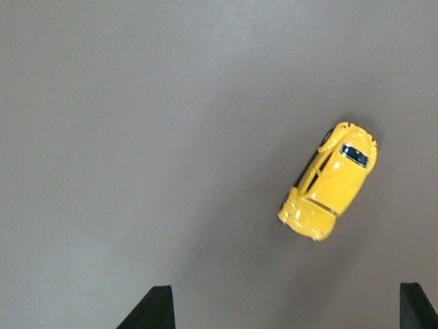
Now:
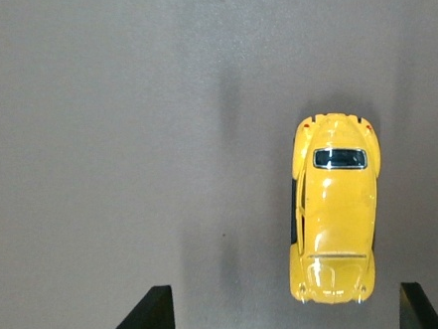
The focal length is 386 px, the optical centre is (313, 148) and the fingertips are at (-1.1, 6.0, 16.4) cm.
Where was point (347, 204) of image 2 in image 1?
[344, 181]
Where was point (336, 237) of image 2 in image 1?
[329, 196]
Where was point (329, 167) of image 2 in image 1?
[344, 156]
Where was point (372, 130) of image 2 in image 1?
[376, 149]
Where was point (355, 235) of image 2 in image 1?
[339, 200]
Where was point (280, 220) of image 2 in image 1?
[293, 169]
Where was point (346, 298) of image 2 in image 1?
[309, 233]
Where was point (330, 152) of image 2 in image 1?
[347, 148]
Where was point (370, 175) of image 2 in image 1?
[365, 173]
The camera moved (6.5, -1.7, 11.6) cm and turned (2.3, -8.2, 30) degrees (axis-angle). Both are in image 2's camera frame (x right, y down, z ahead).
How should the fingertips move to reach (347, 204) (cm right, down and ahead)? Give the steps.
In image 1: (344, 181)
Lens distortion: small
Without the rotation = (344, 181) rotated by (-2.3, 8.2, -30) degrees = (415, 162)
Disparity in x = 415 − 347 = 68 px
Pixels from centre = 415 − 313 = 102 px
Depth = (focal length × move right − pixels from centre × move ahead) / disparity = (386 × 6.5 − 102 × 11.6) / 68 = (2509 − 1183.2) / 68 = 1325.8 / 68 = 19.5 cm
Right of the camera = (x − centre x) × depth / focal length = (347 − 313) × 19.5 / 386 = 1.7 cm
Down from the camera = (y − centre y) × depth / focal length = (204 − 148) × 19.5 / 386 = 2.8 cm
From the fingertips = (right, down, depth) − fingertips = (1.7, 2.8, 19.5) − (-1.1, 6.0, 16.4) = (2.8, -3.2, 3.1) cm
Would the fingertips close on that exact spot? no
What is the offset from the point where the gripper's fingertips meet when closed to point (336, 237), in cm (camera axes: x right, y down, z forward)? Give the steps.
In image 1: (329, 196)
Lens distortion: small
Without the rotation = (329, 196) rotated by (-2.3, 8.2, -30) degrees = (409, 183)
Disparity in x = 409 − 336 = 73 px
Pixels from centre = 409 − 313 = 96 px
Depth = (focal length × move right − pixels from centre × move ahead) / disparity = (386 × 6.5 − 96 × 11.6) / 73 = (2509 − 1113.6) / 73 = 1395.4 / 73 = 19.1 cm
Right of the camera = (x − centre x) × depth / focal length = (336 − 313) × 19.1 / 386 = 1.1 cm
Down from the camera = (y − centre y) × depth / focal length = (237 − 148) × 19.1 / 386 = 4.4 cm
From the fingertips = (right, down, depth) − fingertips = (1.1, 4.4, 19.1) − (-1.1, 6.0, 16.4) = (2.2, -1.6, 2.7) cm
Would the fingertips close on that exact spot? no
